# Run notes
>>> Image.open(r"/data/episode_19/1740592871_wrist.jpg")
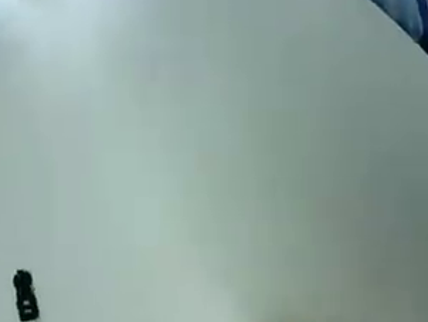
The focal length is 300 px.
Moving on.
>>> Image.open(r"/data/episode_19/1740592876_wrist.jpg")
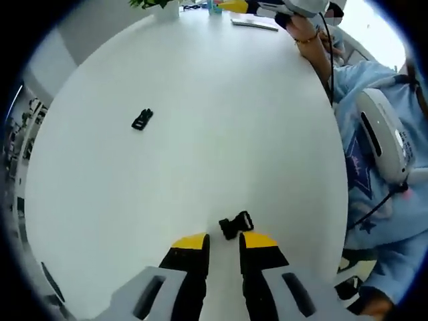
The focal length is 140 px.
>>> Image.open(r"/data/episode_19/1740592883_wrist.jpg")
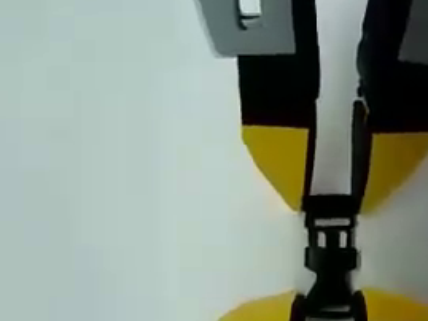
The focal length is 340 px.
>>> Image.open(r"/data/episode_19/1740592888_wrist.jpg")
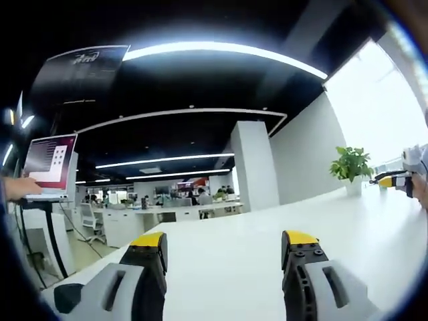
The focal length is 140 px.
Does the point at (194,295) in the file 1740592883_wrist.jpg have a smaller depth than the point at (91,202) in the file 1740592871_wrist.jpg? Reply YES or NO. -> YES
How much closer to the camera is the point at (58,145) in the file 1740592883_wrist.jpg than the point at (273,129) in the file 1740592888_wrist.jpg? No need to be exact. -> 3011 mm
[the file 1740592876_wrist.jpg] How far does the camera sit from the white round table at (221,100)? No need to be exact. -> 173 mm
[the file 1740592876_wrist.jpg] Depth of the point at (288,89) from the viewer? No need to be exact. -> 185 mm
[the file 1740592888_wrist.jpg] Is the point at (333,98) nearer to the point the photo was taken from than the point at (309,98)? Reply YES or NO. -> YES
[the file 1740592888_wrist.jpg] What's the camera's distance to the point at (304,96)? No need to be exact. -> 2072 mm
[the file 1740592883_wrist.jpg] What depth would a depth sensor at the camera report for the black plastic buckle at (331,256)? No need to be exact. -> 118 mm
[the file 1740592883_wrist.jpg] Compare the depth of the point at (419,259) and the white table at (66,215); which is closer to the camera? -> the point at (419,259)
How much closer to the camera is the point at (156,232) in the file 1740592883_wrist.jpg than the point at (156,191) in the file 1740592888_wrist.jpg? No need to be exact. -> 3878 mm
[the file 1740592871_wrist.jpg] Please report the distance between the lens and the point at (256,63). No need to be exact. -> 160 mm
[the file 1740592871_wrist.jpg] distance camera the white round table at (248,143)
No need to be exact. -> 145 mm
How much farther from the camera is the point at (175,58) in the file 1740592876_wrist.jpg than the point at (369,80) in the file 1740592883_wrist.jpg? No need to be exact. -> 132 mm
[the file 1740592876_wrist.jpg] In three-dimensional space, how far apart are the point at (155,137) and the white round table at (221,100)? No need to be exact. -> 98 mm
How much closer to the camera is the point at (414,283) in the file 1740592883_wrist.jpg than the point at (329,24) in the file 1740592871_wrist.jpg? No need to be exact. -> 49 mm
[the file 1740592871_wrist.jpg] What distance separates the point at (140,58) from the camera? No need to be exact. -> 188 mm
